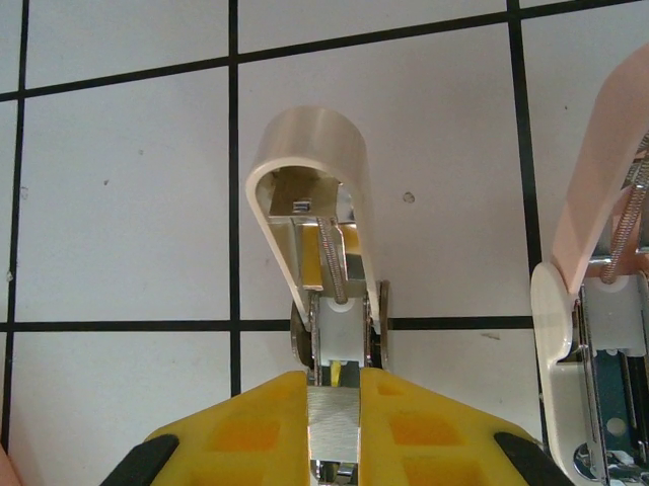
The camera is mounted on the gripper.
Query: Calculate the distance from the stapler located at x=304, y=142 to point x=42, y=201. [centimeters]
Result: 14.9
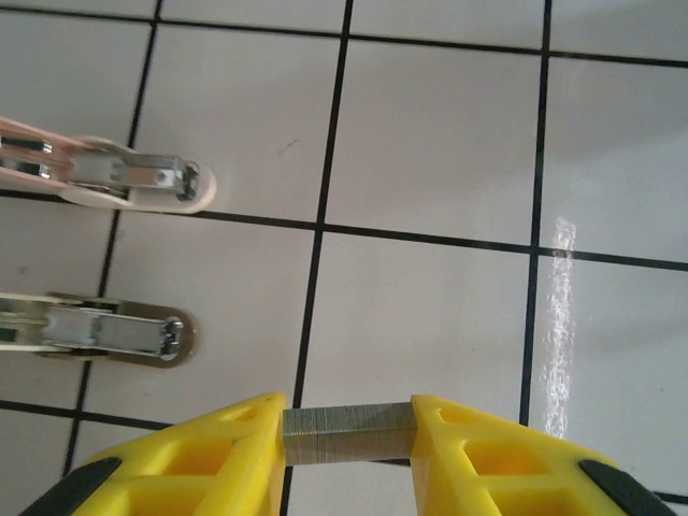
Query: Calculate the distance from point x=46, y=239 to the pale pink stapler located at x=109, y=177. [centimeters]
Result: 5.3
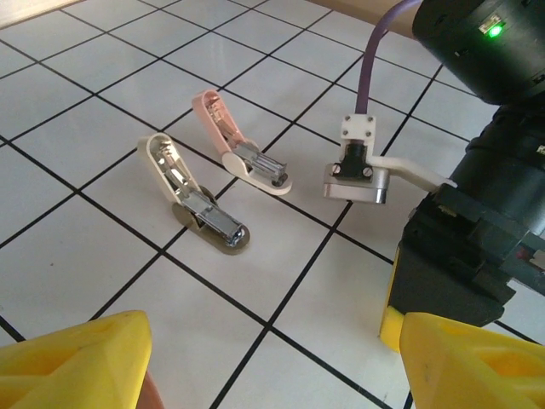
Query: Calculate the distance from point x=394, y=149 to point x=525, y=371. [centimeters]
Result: 31.5
